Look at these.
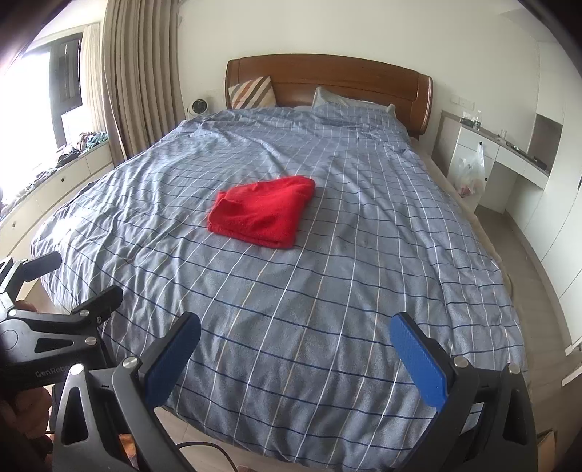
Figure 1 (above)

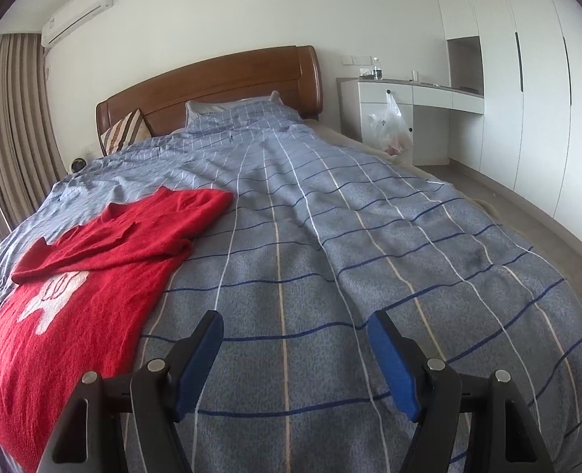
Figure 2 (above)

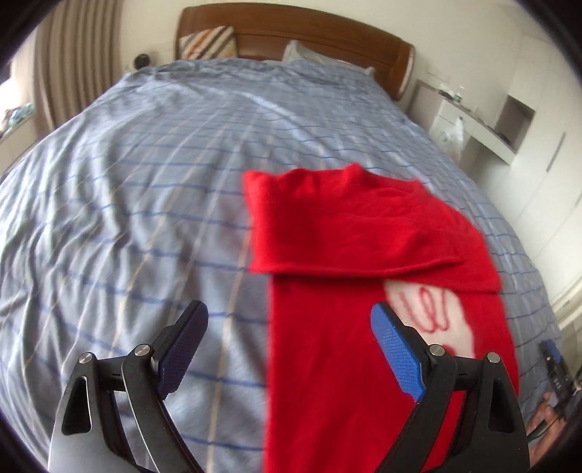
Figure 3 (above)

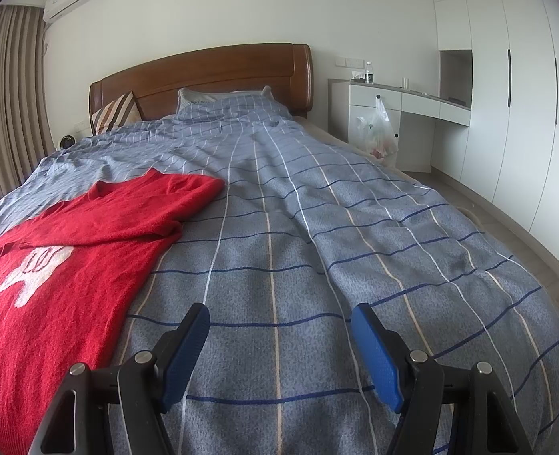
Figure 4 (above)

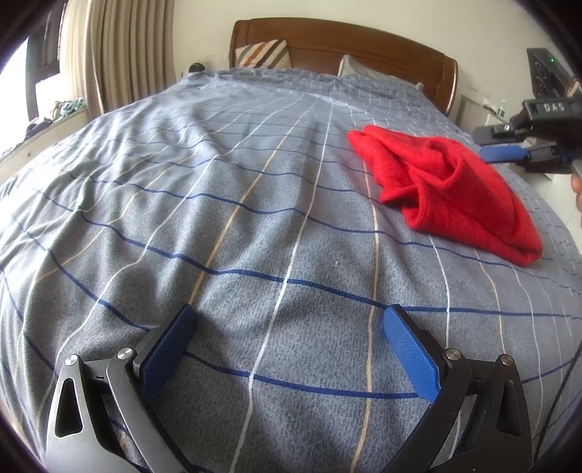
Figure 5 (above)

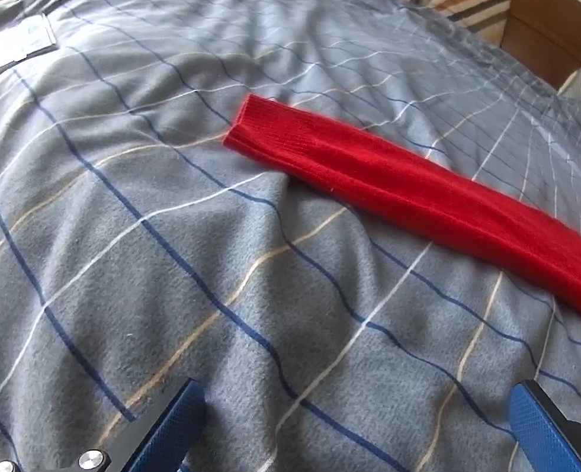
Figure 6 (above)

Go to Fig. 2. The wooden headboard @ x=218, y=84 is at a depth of 1.482 m.
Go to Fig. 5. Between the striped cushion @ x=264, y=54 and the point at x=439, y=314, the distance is 1.781 m.
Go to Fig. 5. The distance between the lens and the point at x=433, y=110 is 0.881 m.
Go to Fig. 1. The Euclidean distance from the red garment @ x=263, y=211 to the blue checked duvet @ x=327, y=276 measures 0.184 m.
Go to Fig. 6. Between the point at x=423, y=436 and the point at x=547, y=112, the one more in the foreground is the point at x=423, y=436.
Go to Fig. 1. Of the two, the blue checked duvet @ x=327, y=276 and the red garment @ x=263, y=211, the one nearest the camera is the blue checked duvet.
